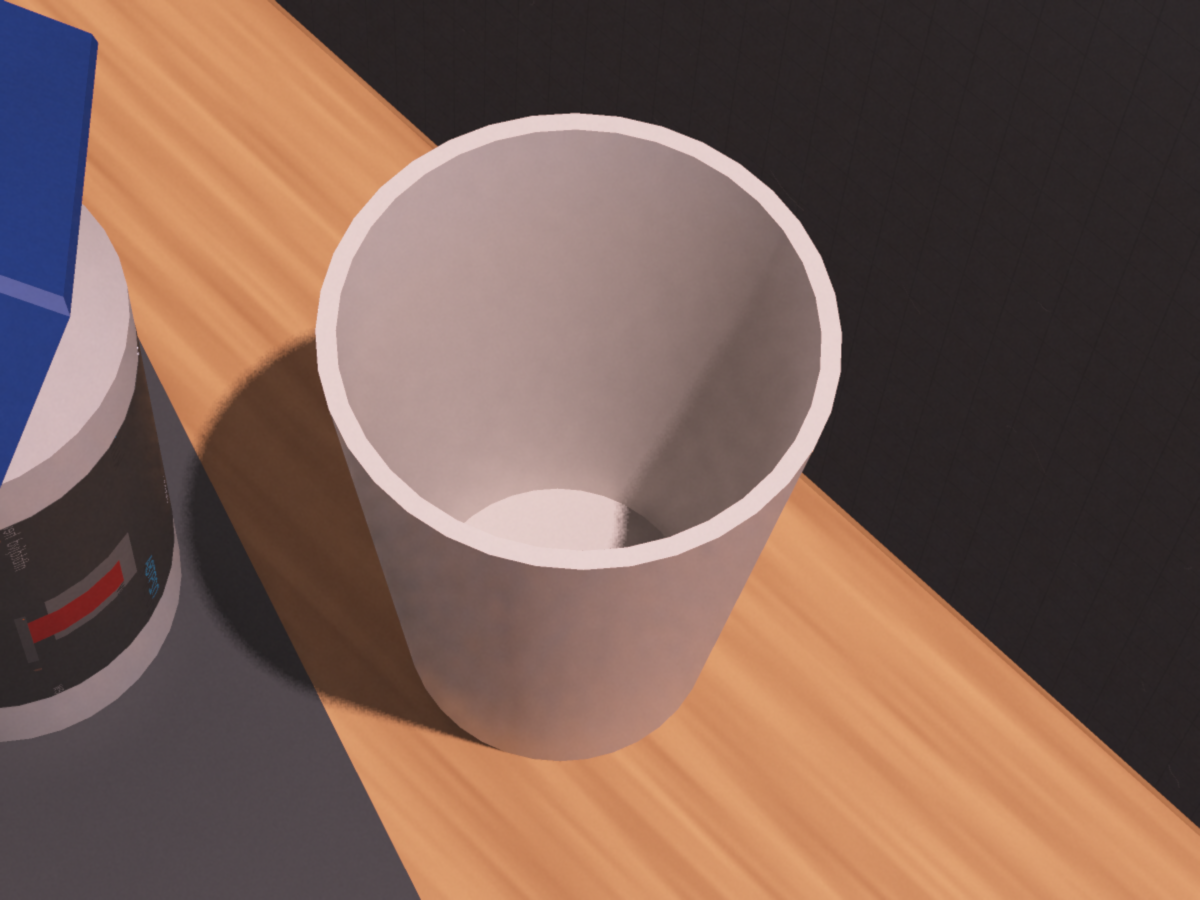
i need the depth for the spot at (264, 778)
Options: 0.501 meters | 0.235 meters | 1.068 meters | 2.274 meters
0.501 meters
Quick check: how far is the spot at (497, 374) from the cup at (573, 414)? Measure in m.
0.020 meters
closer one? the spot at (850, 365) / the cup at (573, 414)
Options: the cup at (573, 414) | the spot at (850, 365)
the cup at (573, 414)
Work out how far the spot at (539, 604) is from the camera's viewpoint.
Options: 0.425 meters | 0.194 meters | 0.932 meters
0.425 meters
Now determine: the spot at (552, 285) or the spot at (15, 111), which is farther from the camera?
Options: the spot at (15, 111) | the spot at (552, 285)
the spot at (552, 285)
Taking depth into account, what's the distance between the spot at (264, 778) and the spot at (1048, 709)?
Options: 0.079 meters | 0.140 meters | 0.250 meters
0.140 meters
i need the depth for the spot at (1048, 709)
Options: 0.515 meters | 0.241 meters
0.515 meters
